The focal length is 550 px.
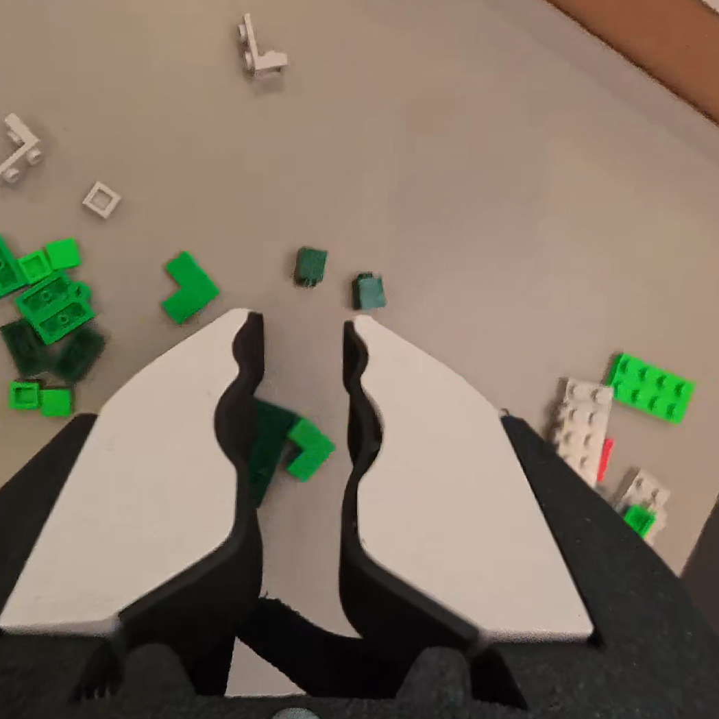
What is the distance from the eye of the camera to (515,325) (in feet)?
0.648

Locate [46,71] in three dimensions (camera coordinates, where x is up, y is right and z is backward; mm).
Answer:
(84, -91, -150)

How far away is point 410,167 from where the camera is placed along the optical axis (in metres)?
0.184

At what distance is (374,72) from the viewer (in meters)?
0.178

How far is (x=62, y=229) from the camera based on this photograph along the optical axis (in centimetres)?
15.4

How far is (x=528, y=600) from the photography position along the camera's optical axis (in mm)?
68

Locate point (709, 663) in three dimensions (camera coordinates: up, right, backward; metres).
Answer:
(-0.033, 0.037, -0.064)

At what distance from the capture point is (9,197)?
0.489 ft

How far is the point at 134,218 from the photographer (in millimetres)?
159

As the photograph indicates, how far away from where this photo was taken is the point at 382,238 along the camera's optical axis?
0.598 feet

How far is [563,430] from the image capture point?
0.198 metres
